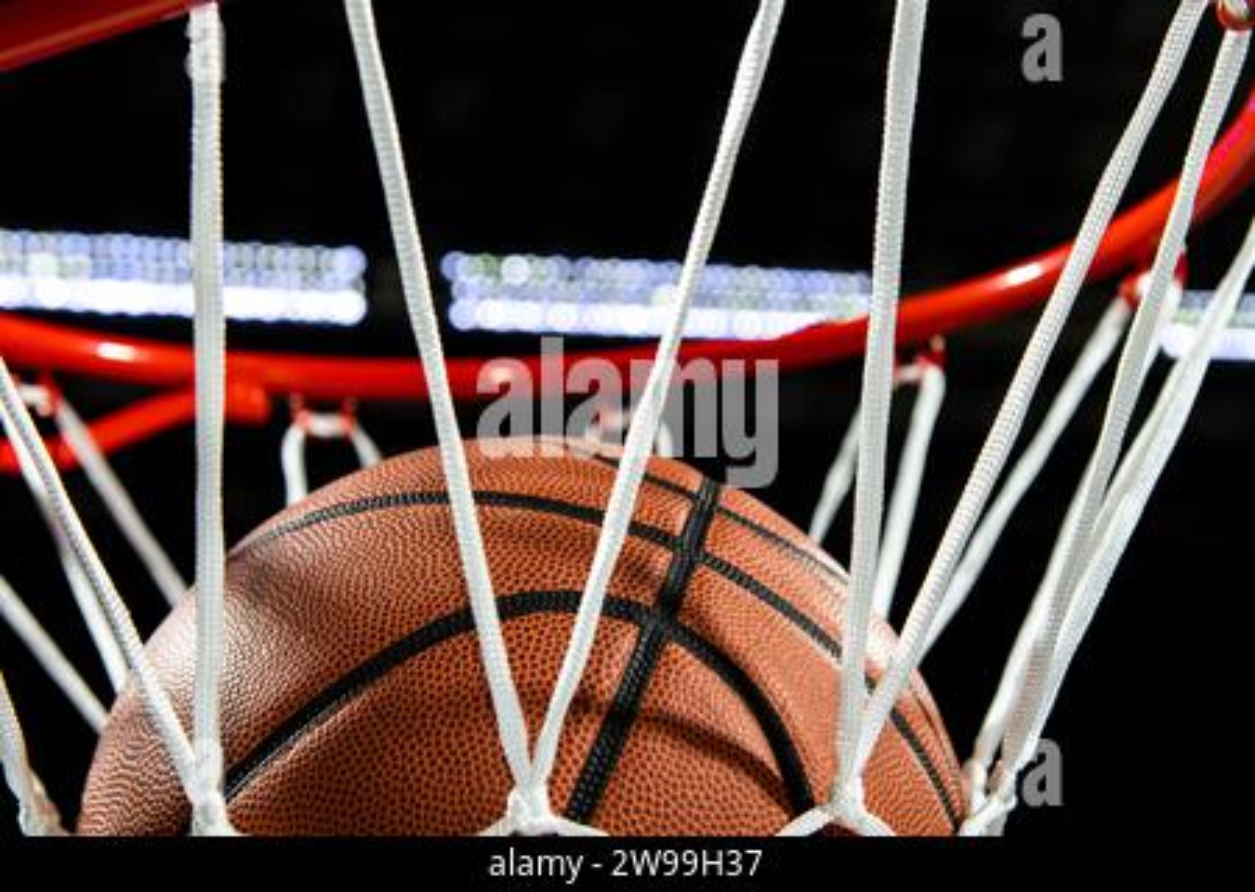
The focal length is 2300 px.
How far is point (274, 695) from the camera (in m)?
0.595
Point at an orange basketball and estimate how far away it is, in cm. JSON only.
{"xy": [422, 692], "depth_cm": 58.3}
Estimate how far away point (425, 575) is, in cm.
60.6
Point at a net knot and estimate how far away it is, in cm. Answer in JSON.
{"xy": [207, 793], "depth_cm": 57.5}
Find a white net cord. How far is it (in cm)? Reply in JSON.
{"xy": [1033, 458], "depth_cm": 79.4}
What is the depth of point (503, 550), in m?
0.614
